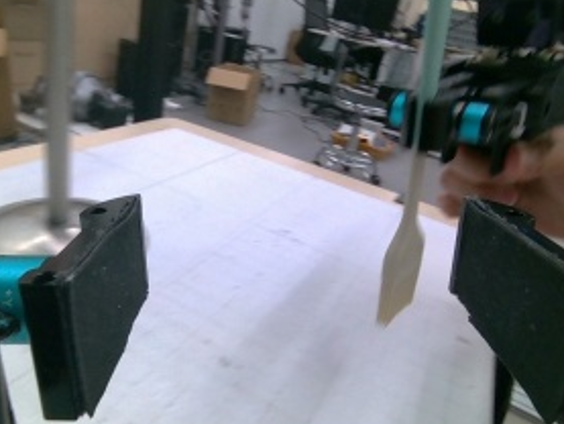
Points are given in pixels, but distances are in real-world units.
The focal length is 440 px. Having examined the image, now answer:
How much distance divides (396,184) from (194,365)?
8.066 ft

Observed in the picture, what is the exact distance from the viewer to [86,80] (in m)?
2.422

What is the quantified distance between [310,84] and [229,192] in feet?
11.829

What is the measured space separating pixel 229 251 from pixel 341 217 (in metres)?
0.176

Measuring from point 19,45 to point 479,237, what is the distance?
9.851 feet

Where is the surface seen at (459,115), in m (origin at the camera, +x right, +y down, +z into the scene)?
(0.080, -0.044, 0.203)

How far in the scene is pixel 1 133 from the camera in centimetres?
208.5

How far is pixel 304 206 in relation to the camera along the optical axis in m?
0.538

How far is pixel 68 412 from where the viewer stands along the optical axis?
0.064 m

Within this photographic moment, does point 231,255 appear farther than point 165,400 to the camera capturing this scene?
Yes

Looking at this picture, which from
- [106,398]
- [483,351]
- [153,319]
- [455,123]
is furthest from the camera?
[483,351]

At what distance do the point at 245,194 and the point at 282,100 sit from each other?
138.93 inches

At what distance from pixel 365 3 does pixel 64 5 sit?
11.732 feet

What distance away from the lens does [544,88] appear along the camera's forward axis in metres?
0.223

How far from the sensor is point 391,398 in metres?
0.294

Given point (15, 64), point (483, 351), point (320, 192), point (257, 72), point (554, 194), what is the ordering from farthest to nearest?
point (257, 72), point (15, 64), point (320, 192), point (483, 351), point (554, 194)

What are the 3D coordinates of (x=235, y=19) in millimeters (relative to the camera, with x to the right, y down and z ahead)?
(-405, -1652, 3729)

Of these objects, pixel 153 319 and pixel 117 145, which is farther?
pixel 117 145

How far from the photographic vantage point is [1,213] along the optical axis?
1.239ft

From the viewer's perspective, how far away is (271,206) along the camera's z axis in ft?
1.702

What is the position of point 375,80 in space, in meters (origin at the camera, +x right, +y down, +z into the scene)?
(0.793, -1.123, 3.794)

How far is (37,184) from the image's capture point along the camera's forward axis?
453 mm

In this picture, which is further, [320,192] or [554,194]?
[320,192]
